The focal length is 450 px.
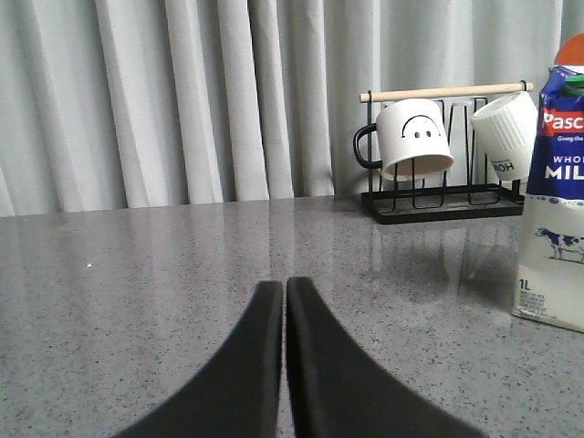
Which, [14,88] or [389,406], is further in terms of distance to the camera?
[14,88]

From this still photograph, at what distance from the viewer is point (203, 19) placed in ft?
2.387

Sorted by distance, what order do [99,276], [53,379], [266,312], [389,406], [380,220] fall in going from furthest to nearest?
[380,220], [99,276], [53,379], [266,312], [389,406]

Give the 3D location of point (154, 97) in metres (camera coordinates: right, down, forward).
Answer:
(-0.231, -0.171, 0.754)

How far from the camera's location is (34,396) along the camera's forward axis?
0.318 meters

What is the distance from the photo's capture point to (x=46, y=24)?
0.695m

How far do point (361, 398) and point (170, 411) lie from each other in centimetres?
2.7

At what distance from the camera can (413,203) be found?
27.07 inches

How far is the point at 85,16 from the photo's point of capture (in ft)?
2.391

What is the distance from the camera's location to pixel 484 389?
29.8cm

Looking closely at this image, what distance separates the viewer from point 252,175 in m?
0.781

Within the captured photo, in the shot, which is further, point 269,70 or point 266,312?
point 269,70

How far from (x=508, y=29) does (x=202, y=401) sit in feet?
2.761

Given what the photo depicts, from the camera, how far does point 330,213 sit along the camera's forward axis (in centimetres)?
69.4

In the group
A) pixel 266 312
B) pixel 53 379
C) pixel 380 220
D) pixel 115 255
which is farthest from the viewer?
pixel 380 220

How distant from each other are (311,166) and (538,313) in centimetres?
47.9

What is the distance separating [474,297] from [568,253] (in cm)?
9.7

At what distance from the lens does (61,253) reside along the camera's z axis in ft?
1.919

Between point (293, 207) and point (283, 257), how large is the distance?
0.689 feet

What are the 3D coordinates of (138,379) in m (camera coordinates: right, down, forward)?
(-0.112, 0.131, 0.329)

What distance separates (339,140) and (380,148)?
183 mm

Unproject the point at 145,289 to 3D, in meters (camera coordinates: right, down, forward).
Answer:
(-0.153, 0.095, 0.468)

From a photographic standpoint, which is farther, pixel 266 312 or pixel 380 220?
pixel 380 220
